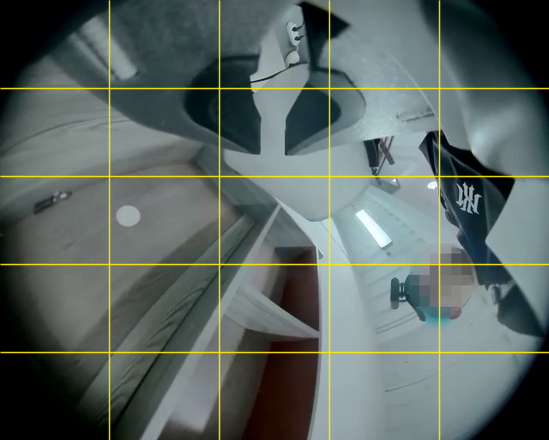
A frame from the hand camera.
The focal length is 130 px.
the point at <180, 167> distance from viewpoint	0.348 metres
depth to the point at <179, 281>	0.189 metres
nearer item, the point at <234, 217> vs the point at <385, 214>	The point at <234, 217>
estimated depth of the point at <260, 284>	0.336 metres
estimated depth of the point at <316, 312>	0.241 metres
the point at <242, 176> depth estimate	0.411 metres
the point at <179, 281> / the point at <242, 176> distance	0.341 metres
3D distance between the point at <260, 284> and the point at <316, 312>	0.161 metres
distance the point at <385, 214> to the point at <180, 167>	3.347 metres
